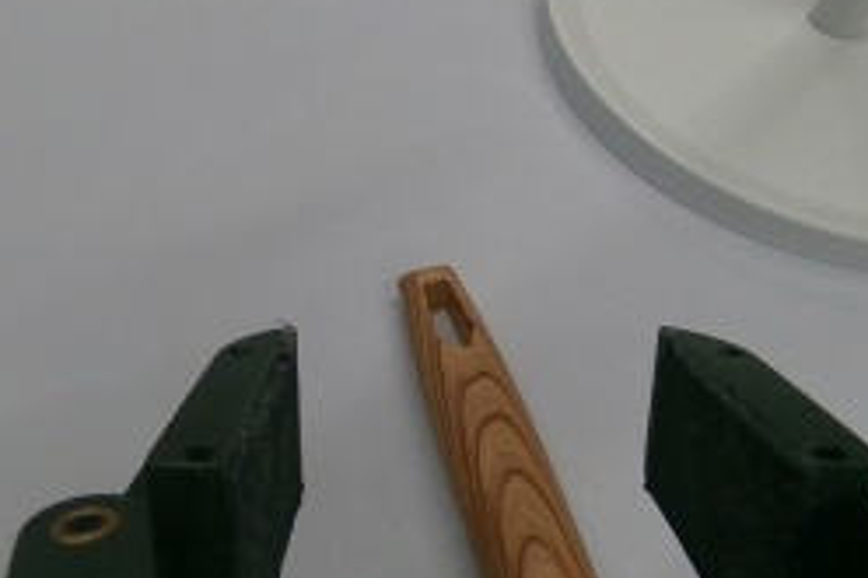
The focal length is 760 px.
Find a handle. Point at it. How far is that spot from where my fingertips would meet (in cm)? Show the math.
Where the fingertips would meet: at (460, 394), depth ≈ 11.4 cm
Handle: at (519, 516), depth ≈ 15.7 cm
Ahead = object depth - fingertip depth = 15.7 - 11.4 = 4.3 cm
Right of the fingertips ≈ 1.6 cm
Down from the fingertips ≈ 2.8 cm
Distance = sqrt(ahead^2 + right^2 + down^2) = sqrt(4.3^2 + 1.6^2 + 2.8^2) = 5.4 cm
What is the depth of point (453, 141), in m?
0.241
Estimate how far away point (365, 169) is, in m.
0.233
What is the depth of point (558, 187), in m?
0.234
